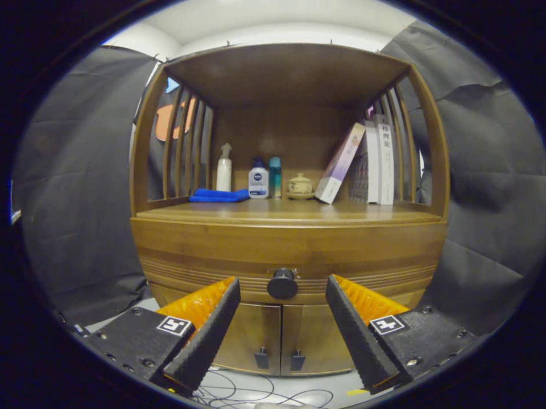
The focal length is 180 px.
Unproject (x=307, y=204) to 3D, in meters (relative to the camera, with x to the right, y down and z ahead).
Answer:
(0.077, 0.001, 0.405)

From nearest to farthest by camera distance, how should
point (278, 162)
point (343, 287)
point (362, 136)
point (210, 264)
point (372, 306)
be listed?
1. point (372, 306)
2. point (343, 287)
3. point (210, 264)
4. point (362, 136)
5. point (278, 162)

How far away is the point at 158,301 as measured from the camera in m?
0.272

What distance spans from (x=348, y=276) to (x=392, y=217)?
0.120 meters

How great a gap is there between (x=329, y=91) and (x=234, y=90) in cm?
27.7

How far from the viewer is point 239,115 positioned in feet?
1.817

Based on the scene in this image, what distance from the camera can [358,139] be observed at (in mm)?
375

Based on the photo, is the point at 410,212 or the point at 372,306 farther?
the point at 410,212

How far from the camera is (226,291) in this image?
0.121 metres

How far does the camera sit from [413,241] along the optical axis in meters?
0.208

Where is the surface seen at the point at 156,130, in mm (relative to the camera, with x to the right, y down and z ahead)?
(-722, -516, 861)

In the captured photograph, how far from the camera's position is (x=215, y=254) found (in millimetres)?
243

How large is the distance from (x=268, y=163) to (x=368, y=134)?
321 mm

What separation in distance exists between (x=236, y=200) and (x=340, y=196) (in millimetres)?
321

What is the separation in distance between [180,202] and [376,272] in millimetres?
447

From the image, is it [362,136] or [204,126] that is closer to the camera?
[362,136]

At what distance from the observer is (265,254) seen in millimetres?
236

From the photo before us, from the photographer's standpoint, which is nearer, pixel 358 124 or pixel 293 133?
pixel 358 124

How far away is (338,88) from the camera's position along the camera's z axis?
38.7 centimetres

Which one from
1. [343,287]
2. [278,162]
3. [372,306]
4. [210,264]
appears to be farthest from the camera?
[278,162]

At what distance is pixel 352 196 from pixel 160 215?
49.3cm

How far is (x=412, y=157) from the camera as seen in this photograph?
0.287 metres

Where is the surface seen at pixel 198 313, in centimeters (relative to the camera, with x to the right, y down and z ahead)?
(-4.7, 7.5, 8.4)
